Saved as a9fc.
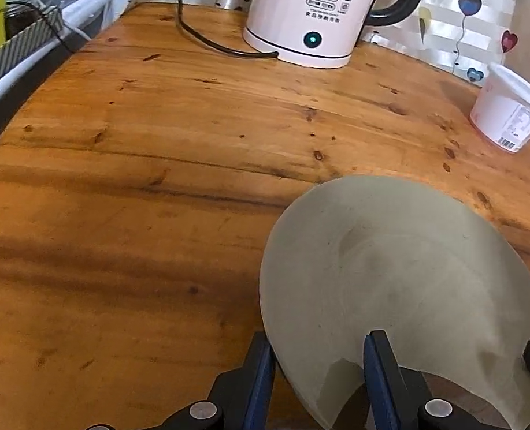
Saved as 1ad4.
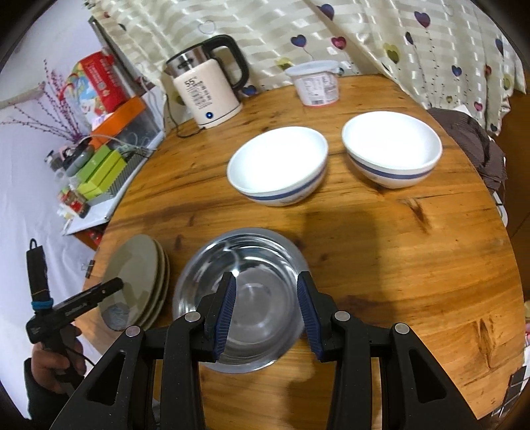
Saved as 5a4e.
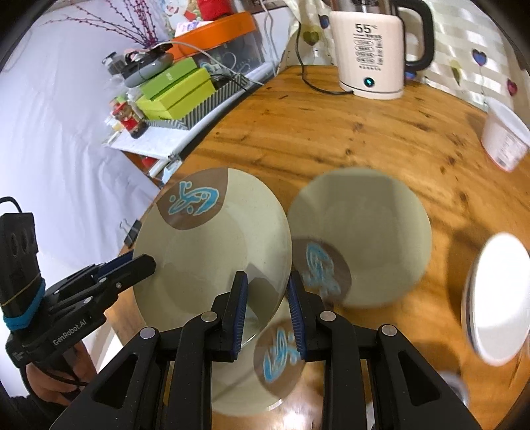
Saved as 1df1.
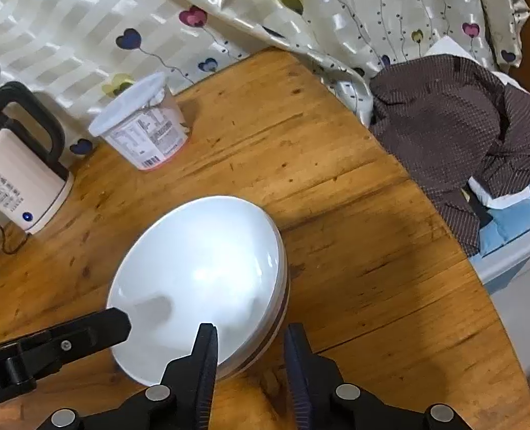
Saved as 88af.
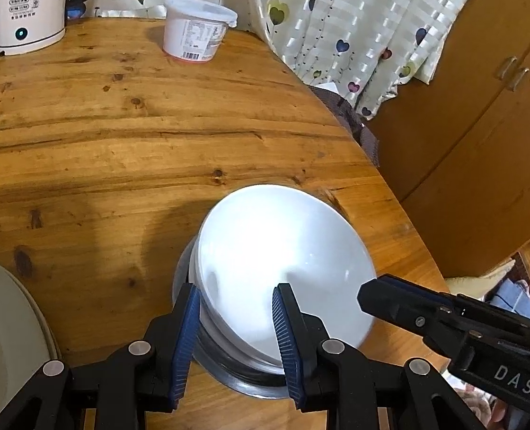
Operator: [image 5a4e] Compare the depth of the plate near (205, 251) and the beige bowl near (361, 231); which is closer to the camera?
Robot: plate
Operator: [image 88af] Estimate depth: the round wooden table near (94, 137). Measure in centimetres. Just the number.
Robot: 24.3
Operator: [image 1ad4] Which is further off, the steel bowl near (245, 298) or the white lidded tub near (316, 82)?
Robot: white lidded tub
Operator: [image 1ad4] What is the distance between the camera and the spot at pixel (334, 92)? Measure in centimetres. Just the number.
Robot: 33.8
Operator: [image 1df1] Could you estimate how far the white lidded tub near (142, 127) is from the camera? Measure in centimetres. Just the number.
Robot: 32.6
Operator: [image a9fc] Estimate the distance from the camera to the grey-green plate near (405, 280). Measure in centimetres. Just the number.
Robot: 15.0
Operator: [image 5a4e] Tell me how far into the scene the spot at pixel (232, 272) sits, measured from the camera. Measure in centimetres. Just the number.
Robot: 13.6
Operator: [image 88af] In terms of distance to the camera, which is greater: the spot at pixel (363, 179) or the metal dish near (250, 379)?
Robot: spot at pixel (363, 179)
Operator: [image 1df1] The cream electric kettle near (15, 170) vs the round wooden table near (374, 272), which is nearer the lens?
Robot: round wooden table
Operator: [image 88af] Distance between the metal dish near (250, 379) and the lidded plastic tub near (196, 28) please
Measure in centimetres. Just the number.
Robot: 42.7
